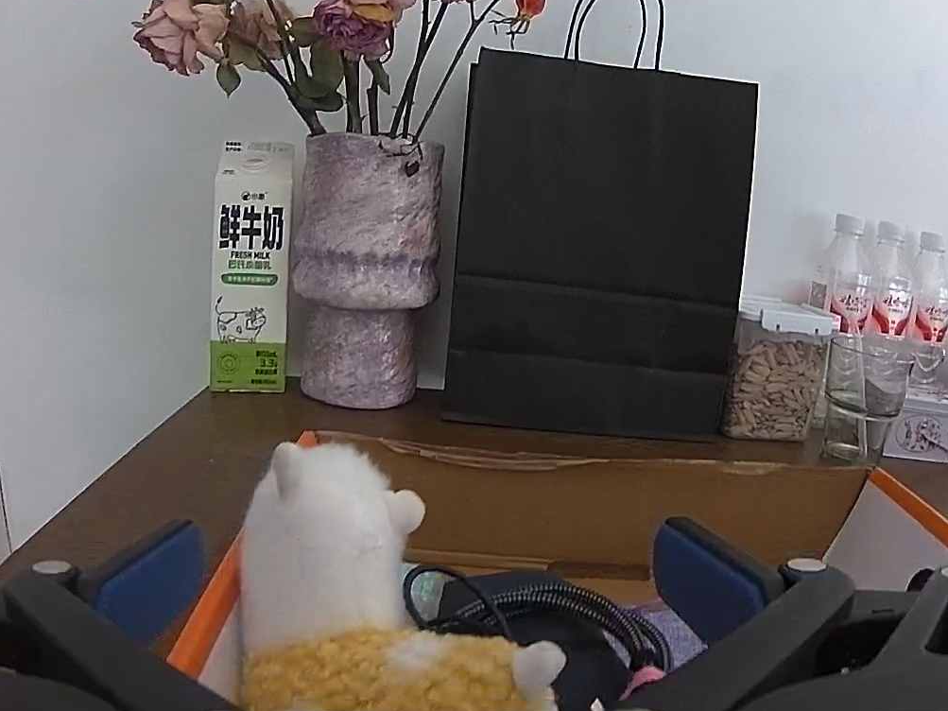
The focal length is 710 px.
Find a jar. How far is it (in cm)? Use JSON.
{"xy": [776, 379], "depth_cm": 60.5}
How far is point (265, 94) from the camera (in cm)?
68.6
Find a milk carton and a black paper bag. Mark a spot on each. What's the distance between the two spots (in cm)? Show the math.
Milk carton: pixel (249, 276), depth ≈ 62.8 cm
Black paper bag: pixel (601, 246), depth ≈ 59.2 cm
Offset across the image ≈ 31.3 cm
Depth offset = 62.8 - 59.2 = 3.6 cm
Total distance = √(offset across the image² + depth offset²) = √(31.3² + 3.6²) = 31.5 cm
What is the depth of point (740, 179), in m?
0.558
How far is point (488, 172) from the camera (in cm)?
58.8
